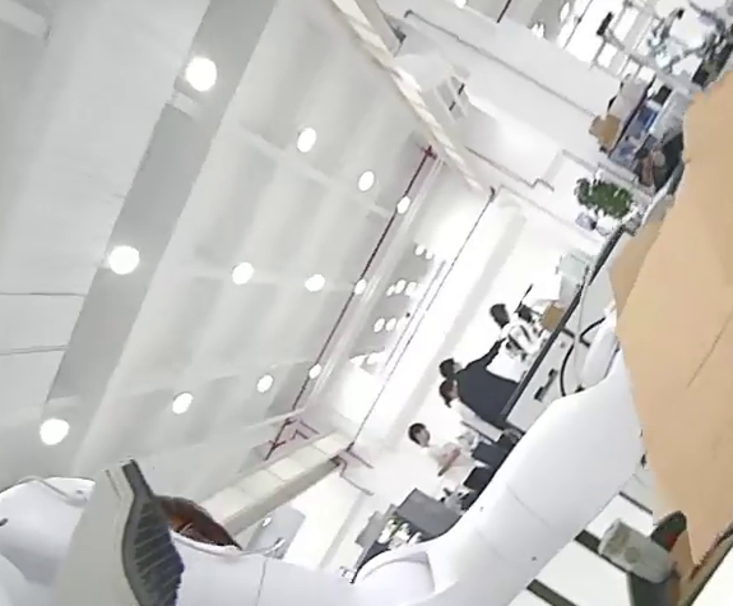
Guess how far the surface at (237, 262) is from the lens. Answer: In camera coordinates, the surface at (237, 262) has a depth of 566 centimetres.
Do you think the surface at (474, 46) or the surface at (458, 322) is closer to the camera? Answer: Between the surface at (474, 46) and the surface at (458, 322), the lens is nearest to the surface at (474, 46).
What's the camera depth reading for the surface at (195, 32)? Answer: Seen from the camera, the surface at (195, 32) lies at a depth of 461 centimetres.
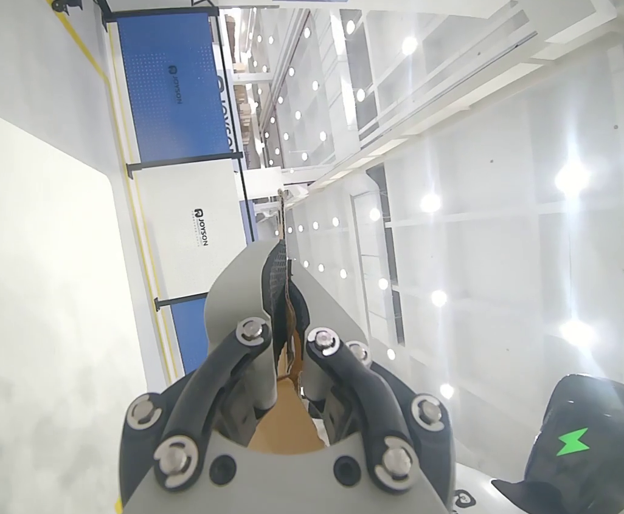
Guess how far the surface at (106, 191) is from the lens. Answer: In camera coordinates, the surface at (106, 191) has a depth of 62 centimetres.
Do you think the surface at (420, 146) or the surface at (567, 422) is closer to the camera? Answer: Between the surface at (420, 146) and the surface at (567, 422), the lens is nearest to the surface at (567, 422).
What's the camera depth reading for the surface at (125, 452)? Answer: Seen from the camera, the surface at (125, 452) lies at a depth of 6 centimetres.
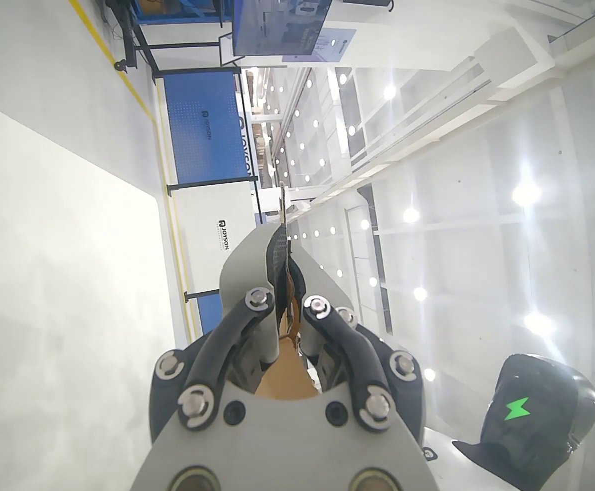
Guess how far the surface at (284, 106) is from the lens. Answer: In camera coordinates, the surface at (284, 106) has a depth of 567 centimetres.
Do you think the surface at (520, 36) or the surface at (447, 402) is closer to the camera? Answer: Between the surface at (520, 36) and the surface at (447, 402), the lens is nearest to the surface at (520, 36).
What's the camera depth reading for the surface at (405, 289)? Answer: Seen from the camera, the surface at (405, 289) lies at a depth of 525 centimetres.
